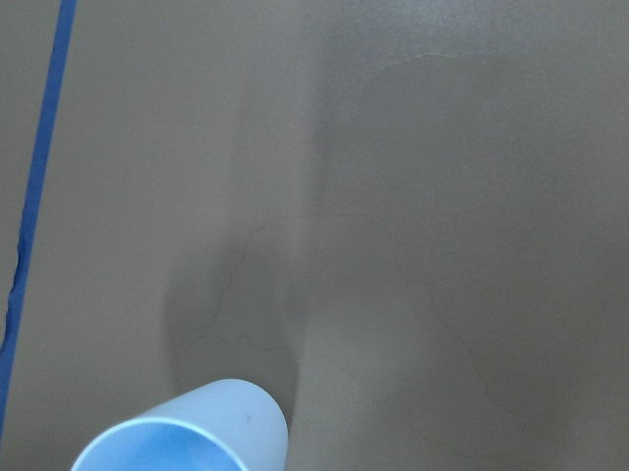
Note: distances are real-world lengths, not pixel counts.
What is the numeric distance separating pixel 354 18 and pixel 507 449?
23.2 centimetres

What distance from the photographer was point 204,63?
24.7 centimetres

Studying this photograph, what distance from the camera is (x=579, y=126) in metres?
0.22

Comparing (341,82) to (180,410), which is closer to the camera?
(180,410)

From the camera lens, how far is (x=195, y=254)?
24.6cm

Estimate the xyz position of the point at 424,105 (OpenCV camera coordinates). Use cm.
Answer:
(5.6, -6.5, 23.1)

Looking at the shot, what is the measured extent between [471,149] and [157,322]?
189 millimetres

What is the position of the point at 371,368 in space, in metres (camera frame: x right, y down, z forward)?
(0.029, 0.069, 0.232)

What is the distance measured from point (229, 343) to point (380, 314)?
0.08 meters

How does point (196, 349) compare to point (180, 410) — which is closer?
point (180, 410)

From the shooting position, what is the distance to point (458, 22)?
22.9cm

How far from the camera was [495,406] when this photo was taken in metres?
0.22

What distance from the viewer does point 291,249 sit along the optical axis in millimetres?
239

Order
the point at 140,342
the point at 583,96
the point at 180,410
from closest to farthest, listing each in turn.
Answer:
the point at 180,410
the point at 583,96
the point at 140,342

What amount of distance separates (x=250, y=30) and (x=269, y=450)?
0.682ft

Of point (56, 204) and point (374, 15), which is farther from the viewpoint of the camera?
point (56, 204)

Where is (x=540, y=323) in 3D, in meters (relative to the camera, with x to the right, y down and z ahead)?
(0.110, 0.044, 0.222)

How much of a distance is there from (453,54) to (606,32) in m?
0.07

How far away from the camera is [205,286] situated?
245 mm

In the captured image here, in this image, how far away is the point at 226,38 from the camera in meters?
0.24

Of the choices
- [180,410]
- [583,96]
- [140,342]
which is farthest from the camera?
[140,342]

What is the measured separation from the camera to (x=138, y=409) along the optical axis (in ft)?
0.82

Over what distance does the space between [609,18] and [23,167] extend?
0.32 metres
